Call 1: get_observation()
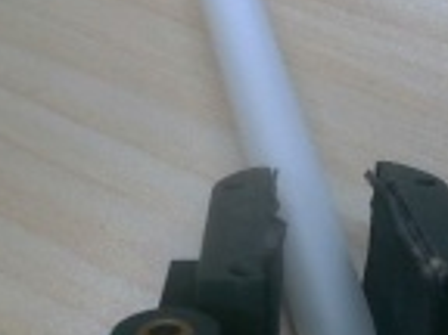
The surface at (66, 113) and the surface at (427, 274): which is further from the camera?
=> the surface at (66, 113)
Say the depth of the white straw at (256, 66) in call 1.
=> 12.8 centimeters
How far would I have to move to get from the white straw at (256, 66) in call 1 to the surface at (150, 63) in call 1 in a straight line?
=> 2.3 centimeters
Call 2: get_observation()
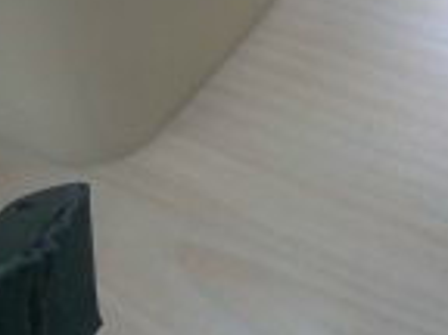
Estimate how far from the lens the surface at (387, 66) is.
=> 22.8 centimeters
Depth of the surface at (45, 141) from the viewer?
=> 20.2 centimeters
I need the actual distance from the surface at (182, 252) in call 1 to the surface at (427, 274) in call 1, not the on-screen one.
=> 5.4 centimeters
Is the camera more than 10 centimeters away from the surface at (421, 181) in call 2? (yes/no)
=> yes
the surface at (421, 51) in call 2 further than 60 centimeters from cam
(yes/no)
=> no
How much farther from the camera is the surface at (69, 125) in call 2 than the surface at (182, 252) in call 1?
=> 7.7 centimeters
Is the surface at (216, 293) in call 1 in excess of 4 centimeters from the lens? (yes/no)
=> yes
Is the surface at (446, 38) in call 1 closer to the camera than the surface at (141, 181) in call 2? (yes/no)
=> yes
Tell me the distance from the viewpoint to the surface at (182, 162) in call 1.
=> 12.5 centimeters
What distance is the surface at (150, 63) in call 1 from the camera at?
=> 13.7 centimeters
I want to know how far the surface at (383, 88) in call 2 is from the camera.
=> 22.2 centimeters
